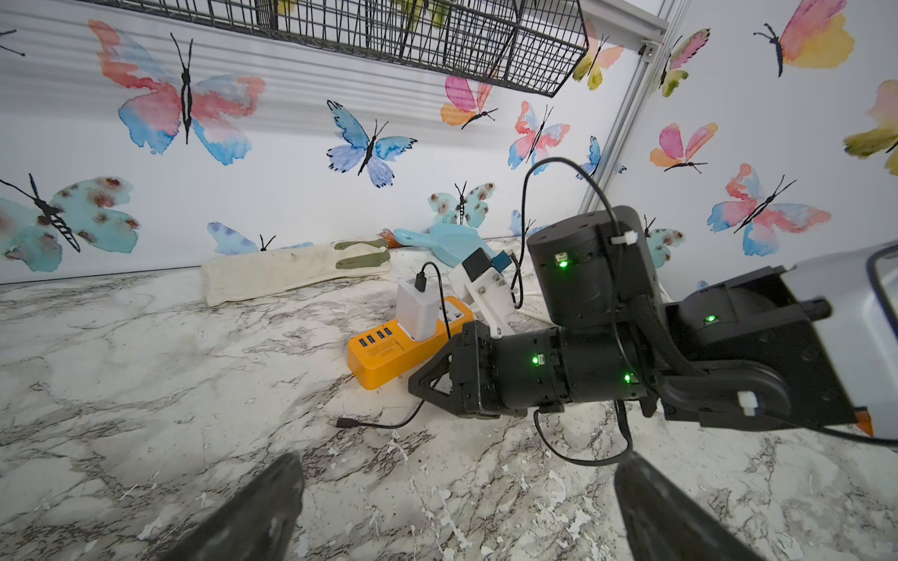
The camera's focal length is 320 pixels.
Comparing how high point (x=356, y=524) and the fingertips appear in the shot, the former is lower.
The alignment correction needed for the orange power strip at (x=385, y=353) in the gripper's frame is 7.3 cm left and 12.5 cm down.
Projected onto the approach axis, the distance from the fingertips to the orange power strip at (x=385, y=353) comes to 20.8 cm.
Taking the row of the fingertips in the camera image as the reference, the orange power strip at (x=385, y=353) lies above it.
